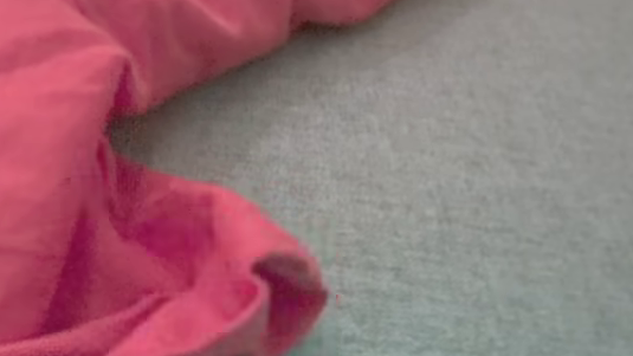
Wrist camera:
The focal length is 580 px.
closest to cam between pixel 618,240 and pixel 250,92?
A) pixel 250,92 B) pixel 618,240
B
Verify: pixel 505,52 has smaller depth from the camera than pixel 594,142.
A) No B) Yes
A
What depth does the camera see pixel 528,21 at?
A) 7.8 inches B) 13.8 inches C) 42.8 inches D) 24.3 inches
A
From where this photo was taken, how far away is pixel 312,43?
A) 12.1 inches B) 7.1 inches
B
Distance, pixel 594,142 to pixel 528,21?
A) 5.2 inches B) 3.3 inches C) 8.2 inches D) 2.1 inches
D
